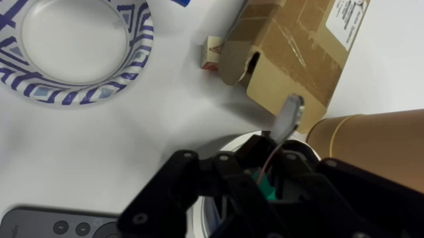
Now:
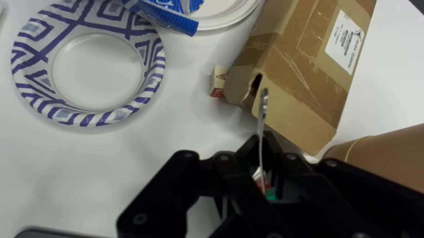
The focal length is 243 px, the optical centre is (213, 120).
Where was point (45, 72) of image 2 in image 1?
[14, 40]
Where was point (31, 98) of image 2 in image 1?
[3, 74]
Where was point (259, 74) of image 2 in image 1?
[257, 53]
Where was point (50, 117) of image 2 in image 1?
[27, 95]
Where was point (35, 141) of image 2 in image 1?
[13, 118]
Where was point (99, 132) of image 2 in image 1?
[84, 107]
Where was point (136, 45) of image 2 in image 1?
[119, 8]
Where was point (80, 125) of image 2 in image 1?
[63, 103]
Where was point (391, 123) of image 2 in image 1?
[378, 97]
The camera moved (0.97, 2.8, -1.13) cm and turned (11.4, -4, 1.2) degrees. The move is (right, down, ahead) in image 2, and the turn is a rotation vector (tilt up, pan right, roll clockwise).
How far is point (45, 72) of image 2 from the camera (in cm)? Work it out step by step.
In image 1: (14, 40)
Lens distortion: small
With the camera's turn undone = (14, 40) rotated by (-11.4, 4, -1.2) degrees = (47, 97)
Parallax in y = 97 − 72 = 25 px
Pixels from centre = 97 − 120 = -23 px
Depth = (focal length × move down − pixels from centre × move ahead) / parallax = (243 × 2.8 − (-23) × (-1.13)) / 25 = (680.4 − 25.99) / 25 = 654.41 / 25 = 26.2 cm
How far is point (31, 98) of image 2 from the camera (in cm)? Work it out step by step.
In image 1: (3, 74)
Lens distortion: small
With the camera's turn undone = (3, 74) rotated by (-11.4, 4, -1.2) degrees = (33, 128)
Parallax in y = 128 − 98 = 30 px
Pixels from centre = 128 − 120 = 8 px
Depth = (focal length × move down − pixels from centre × move ahead) / parallax = (243 × 2.8 − 8 × (-1.13)) / 30 = (680.4 − (-9.04)) / 30 = 689.44 / 30 = 23.0 cm
